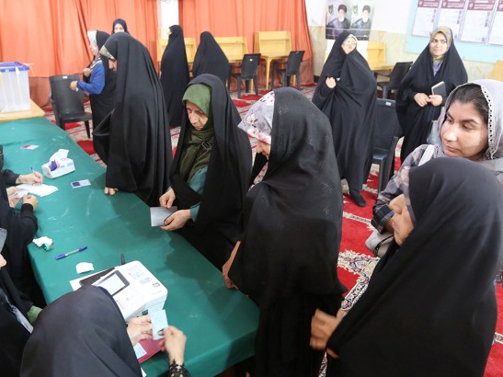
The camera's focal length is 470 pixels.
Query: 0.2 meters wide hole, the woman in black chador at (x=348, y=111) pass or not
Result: no
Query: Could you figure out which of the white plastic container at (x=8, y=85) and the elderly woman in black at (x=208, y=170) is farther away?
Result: I'd go with the white plastic container.
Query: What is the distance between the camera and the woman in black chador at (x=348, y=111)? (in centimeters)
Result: Depth: 396.9 centimeters.
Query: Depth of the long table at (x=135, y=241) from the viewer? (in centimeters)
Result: Its depth is about 217.5 centimeters.
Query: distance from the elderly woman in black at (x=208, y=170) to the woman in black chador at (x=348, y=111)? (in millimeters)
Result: approx 2114 millimeters
